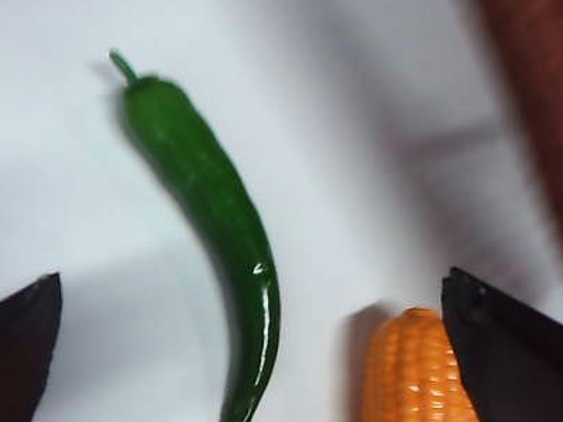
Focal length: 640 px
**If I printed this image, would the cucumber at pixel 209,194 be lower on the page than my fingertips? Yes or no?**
No.

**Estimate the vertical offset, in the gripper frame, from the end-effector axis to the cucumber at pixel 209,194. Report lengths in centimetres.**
4 cm down.

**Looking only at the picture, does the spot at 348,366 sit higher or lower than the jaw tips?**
Lower.

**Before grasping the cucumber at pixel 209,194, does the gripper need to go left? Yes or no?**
Yes.

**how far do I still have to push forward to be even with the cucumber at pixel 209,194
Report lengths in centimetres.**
Approx. 15 cm.

